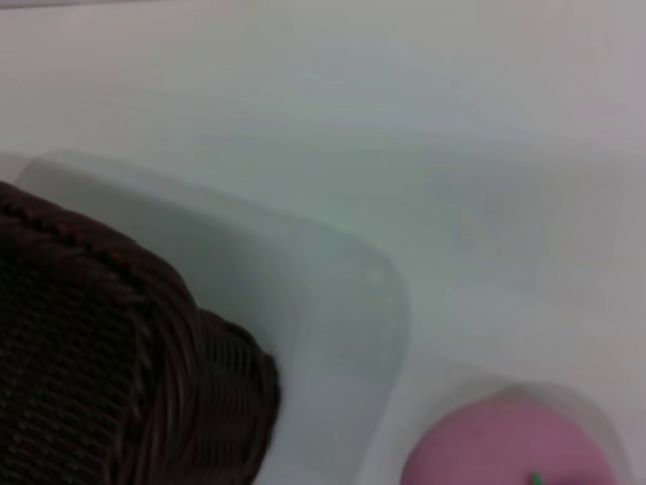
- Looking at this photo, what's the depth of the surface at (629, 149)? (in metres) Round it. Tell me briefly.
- The surface at (629, 149) appears at a camera distance of 0.26 metres.
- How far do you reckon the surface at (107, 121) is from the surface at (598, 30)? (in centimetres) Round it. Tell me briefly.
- As the crow flies, the surface at (107, 121) to the surface at (598, 30) is 29 centimetres.
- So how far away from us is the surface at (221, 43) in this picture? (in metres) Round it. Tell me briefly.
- Seen from the camera, the surface at (221, 43) lies at a depth of 0.37 metres.
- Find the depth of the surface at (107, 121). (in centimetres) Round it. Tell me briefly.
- Seen from the camera, the surface at (107, 121) lies at a depth of 40 centimetres.
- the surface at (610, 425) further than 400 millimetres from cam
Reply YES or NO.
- NO
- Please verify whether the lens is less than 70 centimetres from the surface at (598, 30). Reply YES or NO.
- YES
